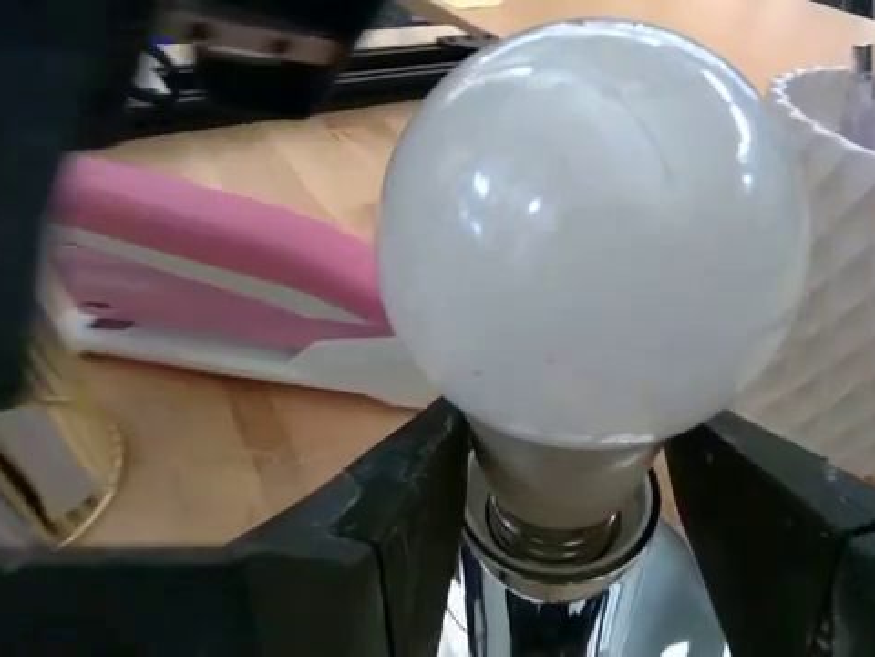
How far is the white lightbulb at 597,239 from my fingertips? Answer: 6.0 centimeters
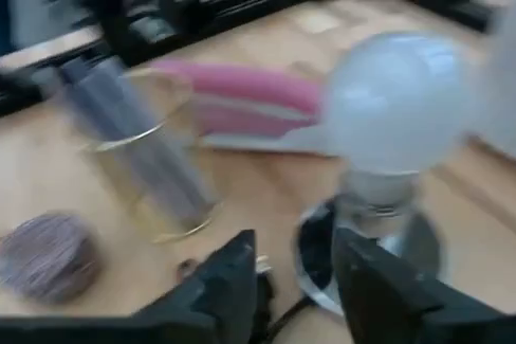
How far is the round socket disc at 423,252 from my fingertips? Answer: 14.8 centimeters
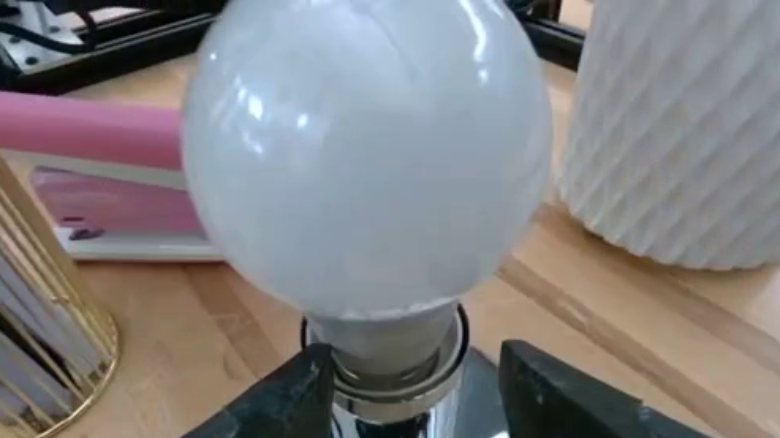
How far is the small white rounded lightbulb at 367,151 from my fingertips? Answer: 6.1 centimeters
